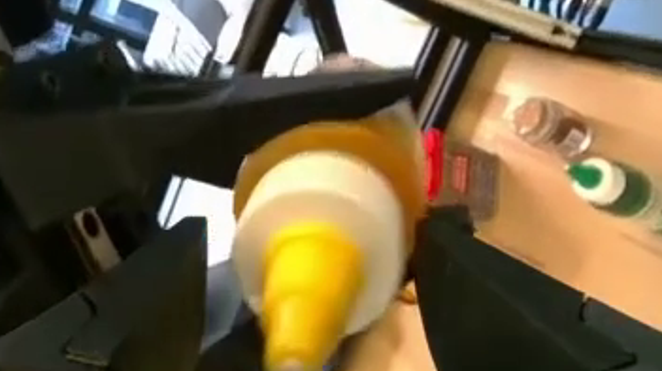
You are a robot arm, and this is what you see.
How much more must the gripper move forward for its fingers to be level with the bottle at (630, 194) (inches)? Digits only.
10.0
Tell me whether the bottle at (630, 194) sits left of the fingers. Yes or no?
No.
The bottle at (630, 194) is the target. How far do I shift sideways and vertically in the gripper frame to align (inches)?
9.0 to the right, then 4.4 down
